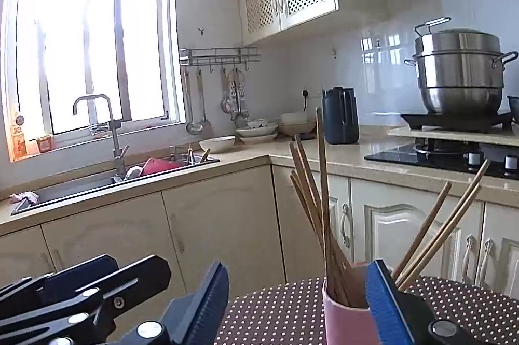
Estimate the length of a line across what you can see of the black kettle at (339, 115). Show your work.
Actual size ≈ 13.6 cm
Opposite edges: (323, 116), (357, 114)
Apparent size = √((357 − 323)² + (116 − 114)²) = 34 px
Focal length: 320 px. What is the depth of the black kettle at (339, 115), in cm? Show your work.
Depth = focal length × actual size / apparent size = 320 × 13.6 / 34 = 128.0 cm
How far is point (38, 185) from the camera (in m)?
1.098
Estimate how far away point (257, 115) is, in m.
1.780
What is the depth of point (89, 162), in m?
1.252
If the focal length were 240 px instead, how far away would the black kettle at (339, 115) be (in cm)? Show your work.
Depth = focal length × actual size / apparent size = 240 × 13.6 / 34 = 96.0 cm
